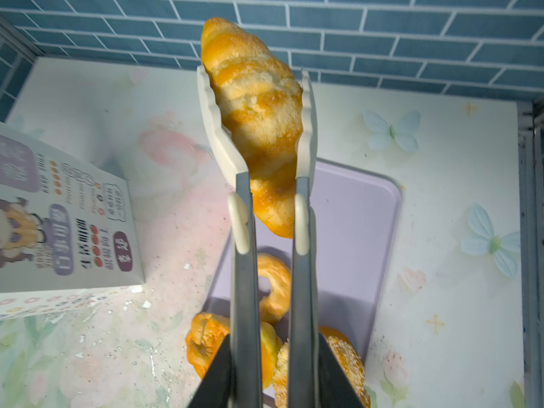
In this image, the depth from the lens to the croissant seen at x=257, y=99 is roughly 5.1 in.
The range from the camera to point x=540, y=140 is 16.7 in.
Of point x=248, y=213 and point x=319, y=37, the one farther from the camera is point x=319, y=37.
